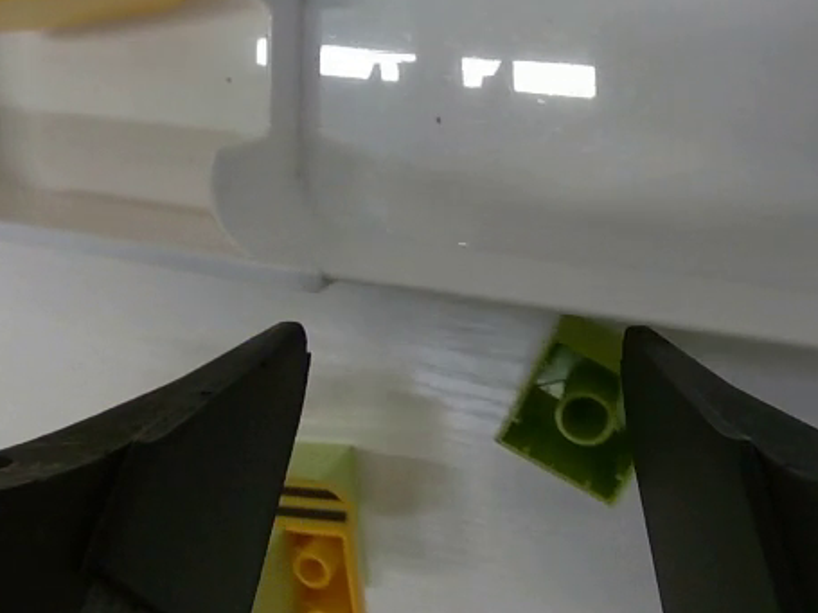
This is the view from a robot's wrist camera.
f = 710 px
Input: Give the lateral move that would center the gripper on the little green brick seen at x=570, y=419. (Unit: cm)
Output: 2.5 centimetres right
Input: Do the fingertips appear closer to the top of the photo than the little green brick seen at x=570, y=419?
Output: yes
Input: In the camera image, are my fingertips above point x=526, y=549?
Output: yes
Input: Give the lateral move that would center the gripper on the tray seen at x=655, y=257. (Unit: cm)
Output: 4.5 centimetres right
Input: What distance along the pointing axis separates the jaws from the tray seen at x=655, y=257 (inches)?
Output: about 1.0 inches
